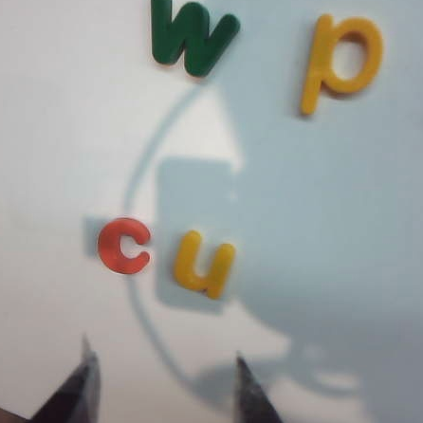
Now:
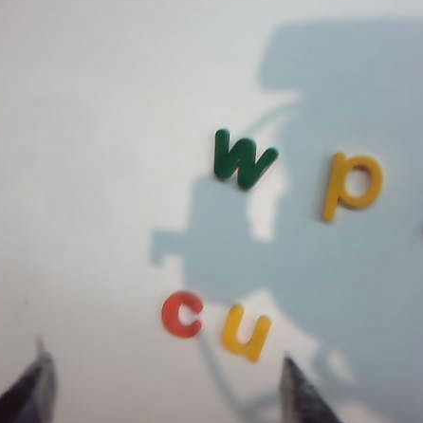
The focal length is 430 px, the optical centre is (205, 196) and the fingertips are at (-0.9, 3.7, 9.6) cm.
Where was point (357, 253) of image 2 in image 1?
[346, 157]
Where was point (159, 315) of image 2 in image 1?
[96, 247]
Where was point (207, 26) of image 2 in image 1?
out of view
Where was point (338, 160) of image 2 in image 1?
[322, 28]
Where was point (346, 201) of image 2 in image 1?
[333, 87]
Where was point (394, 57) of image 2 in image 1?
out of view
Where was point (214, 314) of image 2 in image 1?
[164, 240]
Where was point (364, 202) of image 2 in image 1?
[358, 86]
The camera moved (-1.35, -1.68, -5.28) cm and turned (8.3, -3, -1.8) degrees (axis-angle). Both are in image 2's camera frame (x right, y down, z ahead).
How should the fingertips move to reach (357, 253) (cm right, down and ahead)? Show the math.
Same point in image 1: (346, 157)
Lens distortion: small
Without the rotation = (346, 157) rotated by (-8.3, 3, 1.8) degrees = (371, 224)
Shift in y = 224 - 253 = -29 px
Pixels from centre = 224 - 196 = 28 px
Depth = (focal length · move down - pixels from centre · move ahead) / shift = (430 · (-1.68) - 28 · (-5.28)) / (-29) = (-722.4 - (-147.84)) / (-29) = -574.56 / (-29) = 19.8 cm
Right of the camera = (x - centre x) · depth / focal length = (357 - 205) · 19.8 / 430 = 7.0 cm
Down from the camera = (y - centre y) · depth / focal length = (253 - 196) · 19.8 / 430 = 2.6 cm
From the fingertips = (right, down, depth) - fingertips = (7.0, 2.6, 19.8) - (-0.9, 3.7, 9.6) = (7.9, -1.1, 10.2) cm
If I closed now, would that point be between the fingertips? no
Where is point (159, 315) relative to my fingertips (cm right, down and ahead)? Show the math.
Same point in image 1: (96, 247)
Lens distortion: small
Without the rotation = (96, 247) rotated by (-8.3, 3, 1.8) degrees = (114, 308)
Shift in x = 114 - 159 = -45 px
Pixels from centre = 114 - 205 = -91 px
Depth = (focal length · move right - pixels from centre · move ahead) / shift = (430 · (-1.35) - (-91) · (-5.28)) / (-45) = (-580.5 - 480.48) / (-45) = -1060.98 / (-45) = 23.6 cm
Right of the camera = (x - centre x) · depth / focal length = (159 - 205) · 23.6 / 430 = -2.5 cm
Down from the camera = (y - centre y) · depth / focal length = (315 - 196) · 23.6 / 430 = 6.5 cm
From the fingertips = (right, down, depth) - fingertips = (-2.5, 6.5, 23.6) - (-0.9, 3.7, 9.6) = (-1.6, 2.8, 14.0) cm
If I closed now, would that point be between the fingertips? no
